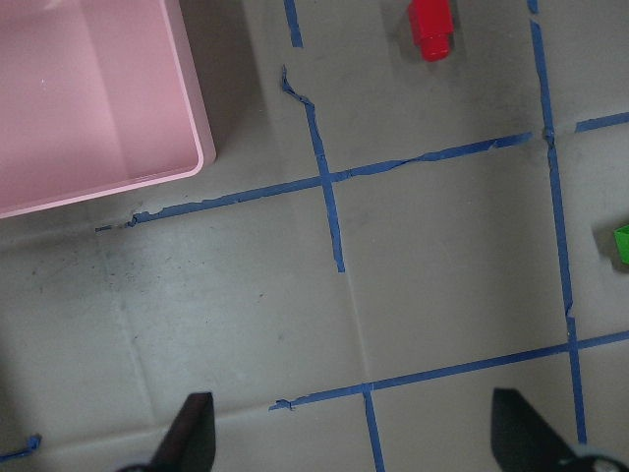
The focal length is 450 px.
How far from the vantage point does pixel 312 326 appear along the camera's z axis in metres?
0.51

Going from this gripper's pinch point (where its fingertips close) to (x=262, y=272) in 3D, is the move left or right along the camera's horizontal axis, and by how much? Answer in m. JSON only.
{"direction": "left", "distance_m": 0.073}

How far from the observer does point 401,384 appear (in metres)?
0.52

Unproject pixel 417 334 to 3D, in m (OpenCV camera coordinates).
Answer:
(0.108, 0.114, 0.508)

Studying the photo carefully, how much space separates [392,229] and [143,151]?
27.3 centimetres

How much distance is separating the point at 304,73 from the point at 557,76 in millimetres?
261

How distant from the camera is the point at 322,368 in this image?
1.682 ft

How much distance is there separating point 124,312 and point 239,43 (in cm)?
31.0

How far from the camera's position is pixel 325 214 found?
1.592 feet

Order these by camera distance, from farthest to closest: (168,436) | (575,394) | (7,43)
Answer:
(575,394) → (7,43) → (168,436)

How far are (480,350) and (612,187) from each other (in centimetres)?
22.7

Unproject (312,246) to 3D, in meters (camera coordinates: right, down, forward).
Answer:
(-0.009, 0.014, 0.490)

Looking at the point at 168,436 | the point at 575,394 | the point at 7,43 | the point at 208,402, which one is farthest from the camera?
the point at 575,394

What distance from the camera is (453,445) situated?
1.743 feet

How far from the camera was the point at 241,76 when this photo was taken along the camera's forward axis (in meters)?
0.46

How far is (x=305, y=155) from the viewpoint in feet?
1.56

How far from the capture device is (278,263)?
19.40 inches

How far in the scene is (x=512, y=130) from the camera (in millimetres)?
474

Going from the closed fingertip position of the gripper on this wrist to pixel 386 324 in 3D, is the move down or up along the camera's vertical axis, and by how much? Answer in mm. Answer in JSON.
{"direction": "down", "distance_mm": 42}

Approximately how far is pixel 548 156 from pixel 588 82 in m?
0.08

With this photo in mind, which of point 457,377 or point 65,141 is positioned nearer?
point 65,141

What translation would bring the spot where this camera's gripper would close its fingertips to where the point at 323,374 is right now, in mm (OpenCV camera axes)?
(-7, 100, 354)

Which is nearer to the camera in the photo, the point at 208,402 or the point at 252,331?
the point at 208,402

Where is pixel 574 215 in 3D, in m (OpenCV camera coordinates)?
(0.275, -0.019, 0.490)

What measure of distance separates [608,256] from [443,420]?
0.855 ft

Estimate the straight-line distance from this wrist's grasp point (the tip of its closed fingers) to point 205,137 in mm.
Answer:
344
